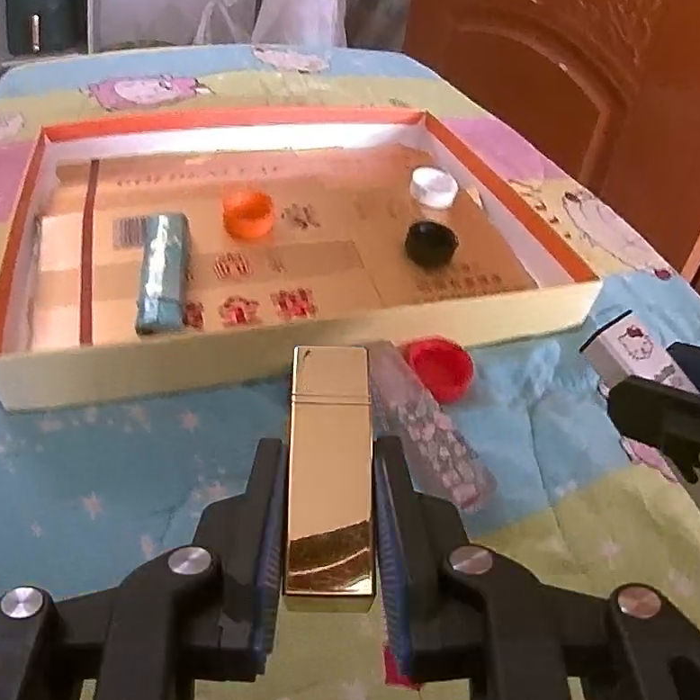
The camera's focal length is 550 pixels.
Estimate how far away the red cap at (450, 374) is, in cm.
25.6
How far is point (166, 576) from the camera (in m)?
0.071
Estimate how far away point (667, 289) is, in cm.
34.3
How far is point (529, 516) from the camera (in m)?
0.198
